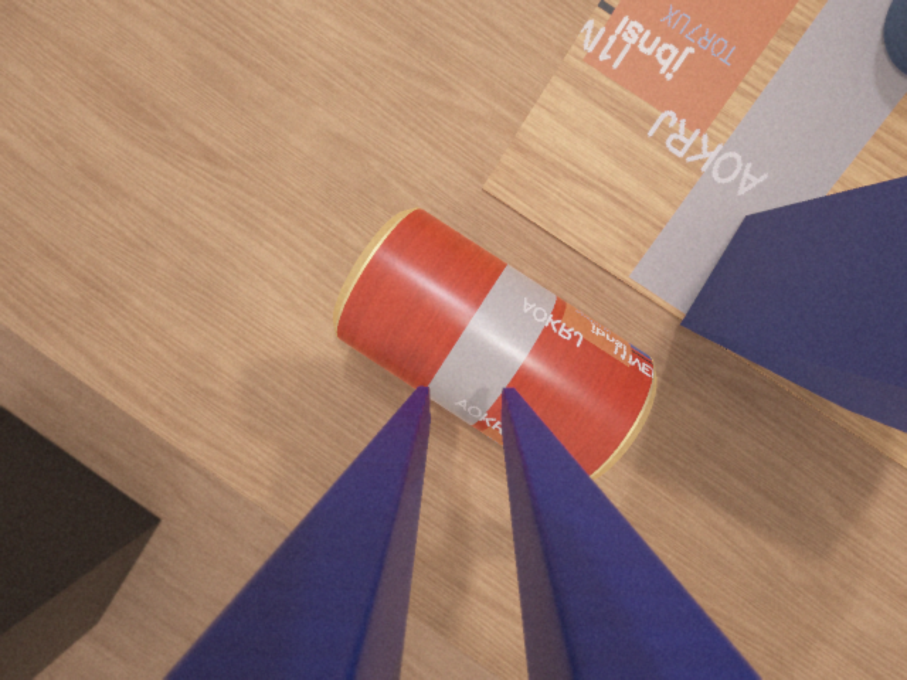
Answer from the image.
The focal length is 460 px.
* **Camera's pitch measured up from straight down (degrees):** 10
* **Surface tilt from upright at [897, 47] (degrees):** 2
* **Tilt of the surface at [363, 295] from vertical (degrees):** 81
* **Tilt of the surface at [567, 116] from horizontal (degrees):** 0
